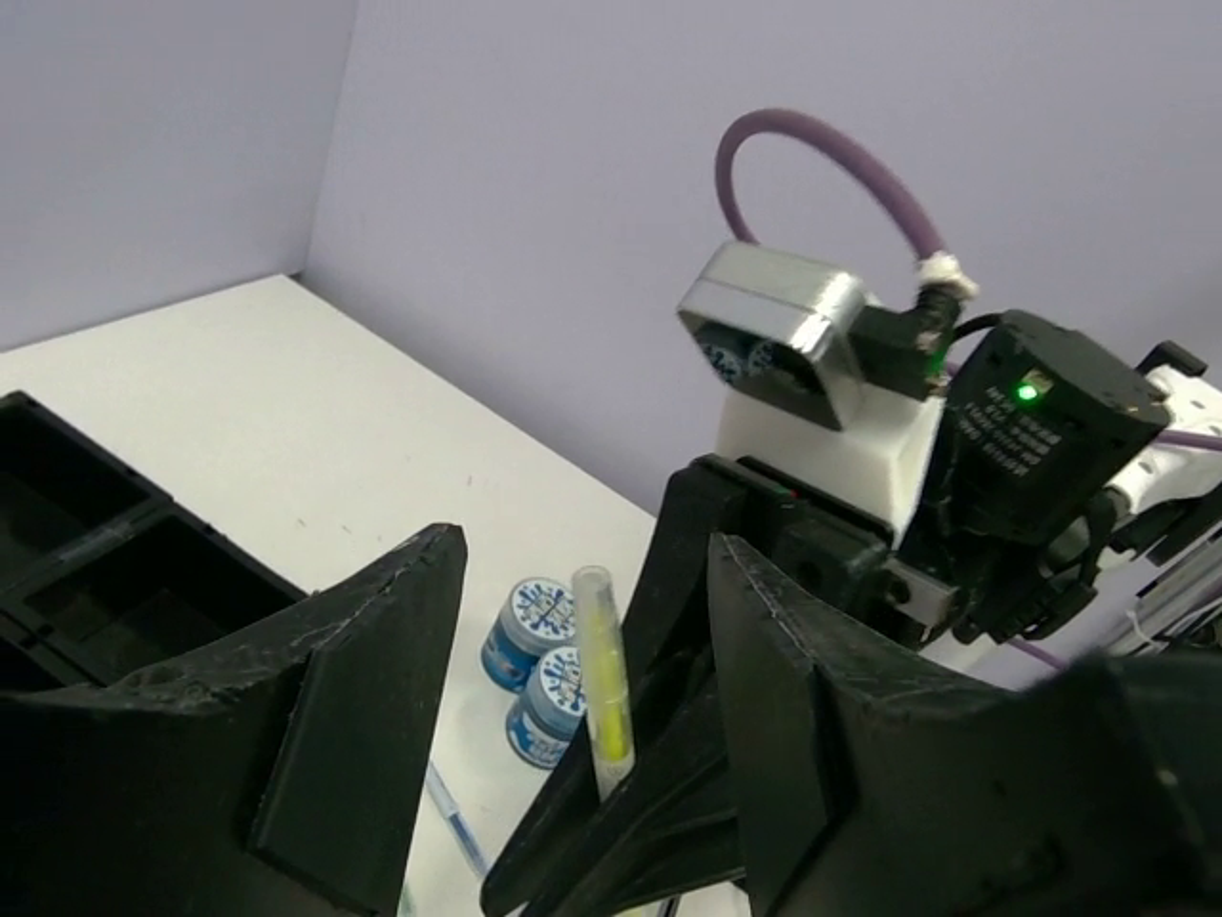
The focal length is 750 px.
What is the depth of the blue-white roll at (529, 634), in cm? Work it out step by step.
Physical size ~ 4.8 cm
Edges: (502, 607), (547, 651)
Apparent size = sqrt((547 - 502)**2 + (651 - 607)**2) = 63 px
Depth = focal length * physical size / apparent size = 750 * 4.8 / 63 = 57.1 cm
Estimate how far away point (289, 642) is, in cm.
8.8
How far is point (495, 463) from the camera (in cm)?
79.9
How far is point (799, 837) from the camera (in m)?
0.079
